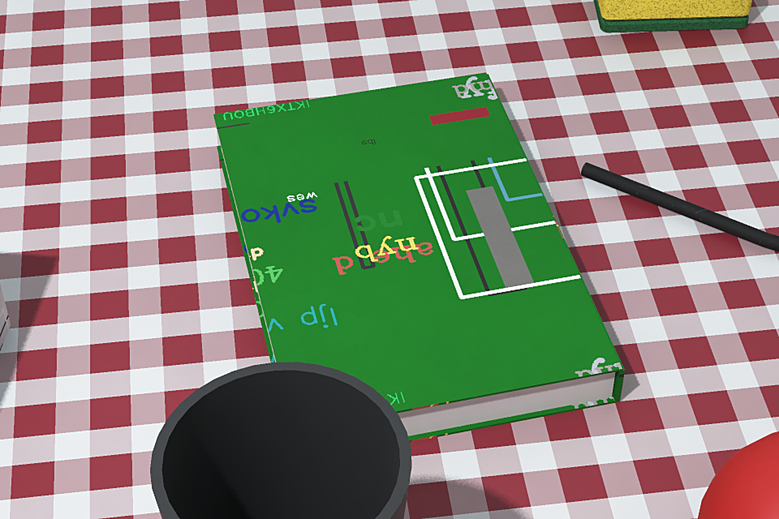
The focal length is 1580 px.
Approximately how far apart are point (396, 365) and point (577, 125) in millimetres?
170

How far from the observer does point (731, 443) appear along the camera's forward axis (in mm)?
546

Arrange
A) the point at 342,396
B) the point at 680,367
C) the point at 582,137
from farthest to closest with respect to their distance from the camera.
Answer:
the point at 582,137 > the point at 680,367 > the point at 342,396

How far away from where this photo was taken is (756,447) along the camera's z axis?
47.5cm

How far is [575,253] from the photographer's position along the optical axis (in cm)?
61.3

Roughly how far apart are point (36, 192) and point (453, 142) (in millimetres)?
170

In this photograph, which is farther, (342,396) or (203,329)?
(203,329)

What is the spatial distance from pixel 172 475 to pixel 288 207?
21.0 cm

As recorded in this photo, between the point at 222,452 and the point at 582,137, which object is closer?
the point at 222,452

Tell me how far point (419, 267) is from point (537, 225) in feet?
0.16

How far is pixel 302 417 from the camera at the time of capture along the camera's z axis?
1.423ft

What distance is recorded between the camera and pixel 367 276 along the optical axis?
57.9cm

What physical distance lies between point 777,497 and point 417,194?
0.21 meters

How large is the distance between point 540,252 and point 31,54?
261 millimetres

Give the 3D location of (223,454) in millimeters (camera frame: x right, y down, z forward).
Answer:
(-46, 54, 434)

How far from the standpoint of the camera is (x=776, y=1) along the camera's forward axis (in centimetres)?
73.1

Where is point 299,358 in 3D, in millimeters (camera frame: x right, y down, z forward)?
(-32, 34, 551)

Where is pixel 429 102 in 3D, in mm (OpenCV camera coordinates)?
(17, -65, 650)

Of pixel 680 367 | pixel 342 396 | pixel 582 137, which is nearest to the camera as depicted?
pixel 342 396

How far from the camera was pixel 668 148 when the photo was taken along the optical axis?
65.7 centimetres

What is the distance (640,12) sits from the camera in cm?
70.6

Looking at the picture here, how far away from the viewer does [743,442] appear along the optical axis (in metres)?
0.55
